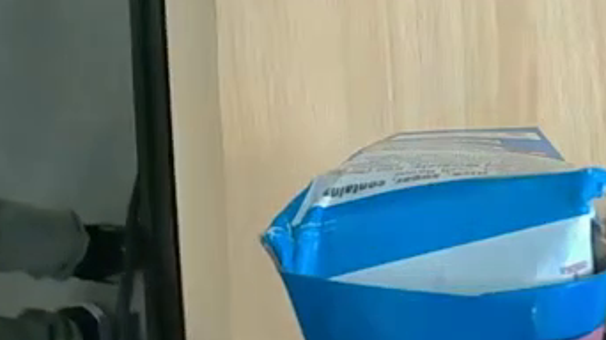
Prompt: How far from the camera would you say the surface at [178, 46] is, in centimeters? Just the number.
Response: 34.8

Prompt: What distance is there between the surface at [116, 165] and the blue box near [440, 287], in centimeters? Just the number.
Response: 33.5

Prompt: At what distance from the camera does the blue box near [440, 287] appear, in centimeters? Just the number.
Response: 5.9

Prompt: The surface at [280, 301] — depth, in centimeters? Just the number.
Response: 26.1

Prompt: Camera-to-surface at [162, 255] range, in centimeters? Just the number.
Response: 32.3

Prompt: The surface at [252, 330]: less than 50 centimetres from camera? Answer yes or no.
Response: yes

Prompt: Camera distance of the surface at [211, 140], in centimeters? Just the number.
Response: 32.8

